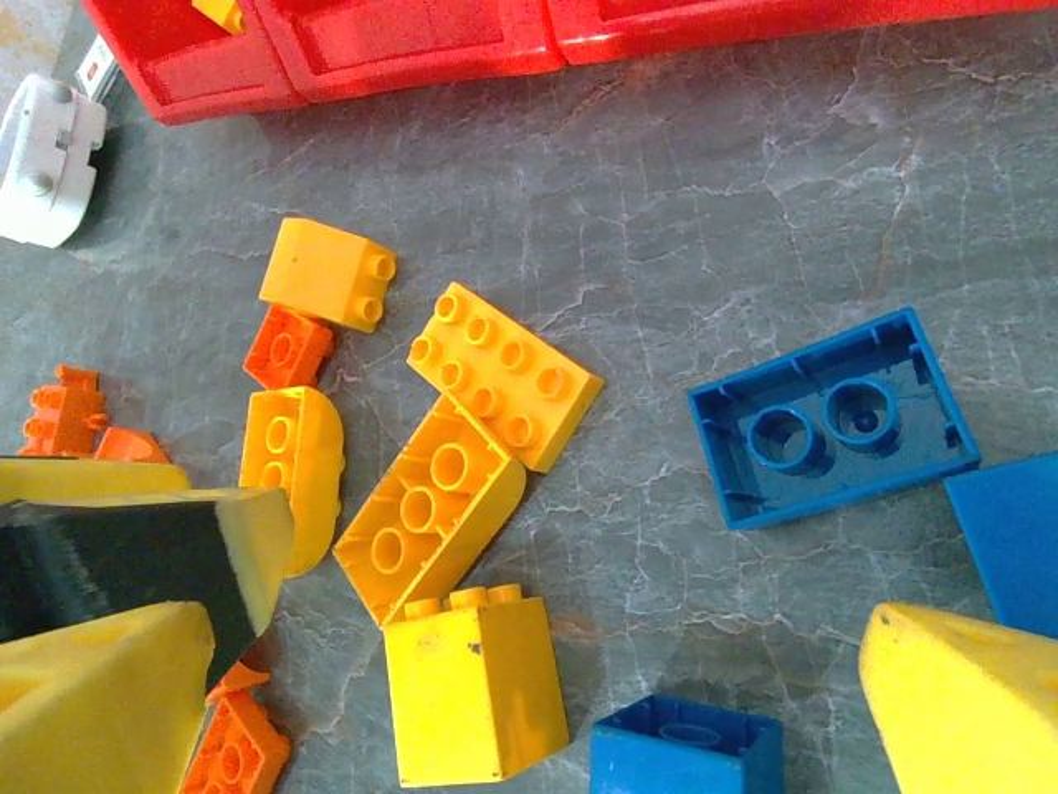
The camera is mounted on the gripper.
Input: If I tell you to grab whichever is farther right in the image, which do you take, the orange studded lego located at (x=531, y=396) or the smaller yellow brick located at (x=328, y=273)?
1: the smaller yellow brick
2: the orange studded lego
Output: 2
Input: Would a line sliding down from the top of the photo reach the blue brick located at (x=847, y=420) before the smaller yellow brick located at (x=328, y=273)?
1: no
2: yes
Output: 1
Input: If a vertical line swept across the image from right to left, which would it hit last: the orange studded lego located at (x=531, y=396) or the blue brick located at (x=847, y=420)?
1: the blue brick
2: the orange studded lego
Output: 2
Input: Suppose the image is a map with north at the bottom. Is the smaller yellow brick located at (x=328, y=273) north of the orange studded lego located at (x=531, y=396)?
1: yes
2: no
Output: 2
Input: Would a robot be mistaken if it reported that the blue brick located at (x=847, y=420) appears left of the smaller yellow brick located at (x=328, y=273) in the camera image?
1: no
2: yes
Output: 2
